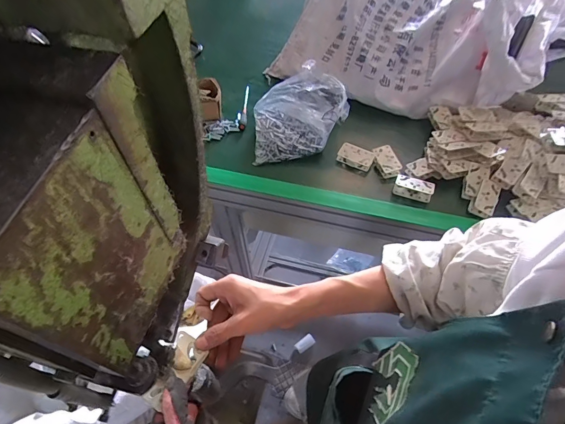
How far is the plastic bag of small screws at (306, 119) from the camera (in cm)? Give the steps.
Edges: (308, 60), (308, 156)
Actual span ≈ 23.0 cm
Apparent span = 156 − 60 = 96 px
Focal length ≈ 350 px
Depth = focal length × actual span / apparent span = 350 × 23.0 / 96 = 83.9 cm
